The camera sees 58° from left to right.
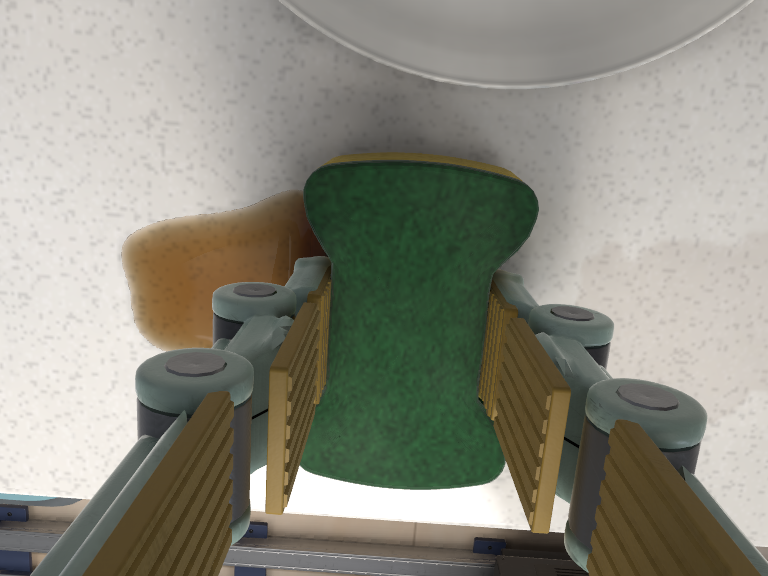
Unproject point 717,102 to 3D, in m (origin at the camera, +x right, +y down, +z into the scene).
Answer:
(0.102, -0.056, 0.210)

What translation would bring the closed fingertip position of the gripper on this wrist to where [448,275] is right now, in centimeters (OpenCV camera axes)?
(1.1, -1.8, -0.8)

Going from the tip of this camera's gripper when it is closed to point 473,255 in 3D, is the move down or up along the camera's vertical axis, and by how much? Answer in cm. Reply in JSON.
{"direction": "up", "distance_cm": 2.3}

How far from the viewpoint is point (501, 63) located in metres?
0.190

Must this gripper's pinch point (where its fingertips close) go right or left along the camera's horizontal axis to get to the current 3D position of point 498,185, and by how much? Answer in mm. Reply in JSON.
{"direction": "right", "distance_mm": 24}

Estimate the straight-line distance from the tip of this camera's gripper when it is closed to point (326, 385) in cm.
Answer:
2.8

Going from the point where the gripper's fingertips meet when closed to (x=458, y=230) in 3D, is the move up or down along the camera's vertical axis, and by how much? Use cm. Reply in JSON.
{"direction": "up", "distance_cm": 3.0}

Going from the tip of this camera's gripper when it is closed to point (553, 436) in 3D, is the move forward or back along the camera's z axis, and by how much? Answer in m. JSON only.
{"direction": "back", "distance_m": 0.066}

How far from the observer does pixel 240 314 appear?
165 mm

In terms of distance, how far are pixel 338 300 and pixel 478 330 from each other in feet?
0.134

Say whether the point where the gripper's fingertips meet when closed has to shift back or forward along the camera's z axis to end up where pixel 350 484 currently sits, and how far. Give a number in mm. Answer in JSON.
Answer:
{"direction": "forward", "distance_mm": 47}

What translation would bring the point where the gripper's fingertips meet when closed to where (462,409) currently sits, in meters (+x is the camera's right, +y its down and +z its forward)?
(0.017, 0.021, 0.004)

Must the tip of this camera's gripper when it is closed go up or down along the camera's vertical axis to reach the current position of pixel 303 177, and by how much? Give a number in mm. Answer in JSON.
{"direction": "up", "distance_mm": 49}

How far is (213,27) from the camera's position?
205mm

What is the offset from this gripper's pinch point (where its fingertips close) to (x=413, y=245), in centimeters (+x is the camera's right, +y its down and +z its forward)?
(0.2, -2.6, -1.0)

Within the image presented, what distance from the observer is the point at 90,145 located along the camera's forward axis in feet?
0.705

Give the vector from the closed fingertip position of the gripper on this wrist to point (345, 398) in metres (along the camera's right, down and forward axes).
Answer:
(-0.018, 0.018, 0.003)

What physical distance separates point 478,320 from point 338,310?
4.0 cm

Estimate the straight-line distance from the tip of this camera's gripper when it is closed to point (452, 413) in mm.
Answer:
26

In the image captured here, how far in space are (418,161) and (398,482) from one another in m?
0.096
